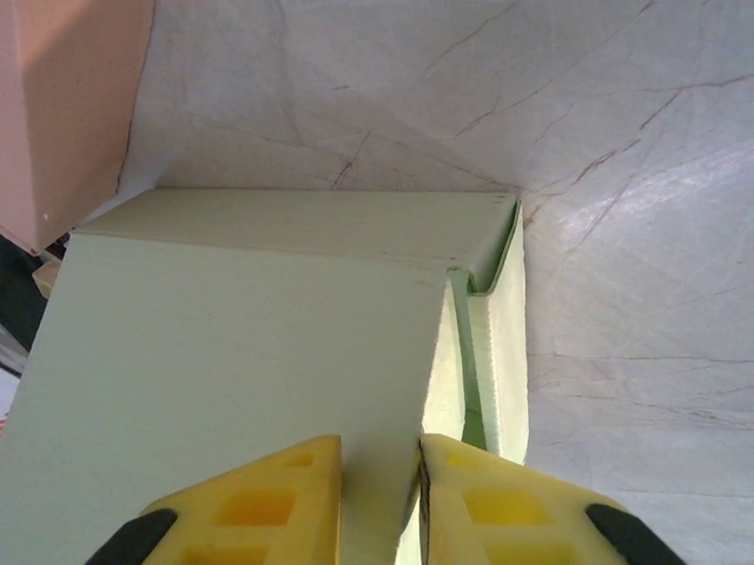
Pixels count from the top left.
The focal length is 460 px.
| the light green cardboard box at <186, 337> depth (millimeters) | 128 |
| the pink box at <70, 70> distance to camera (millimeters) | 118 |
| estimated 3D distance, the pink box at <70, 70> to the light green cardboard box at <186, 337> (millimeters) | 75 |
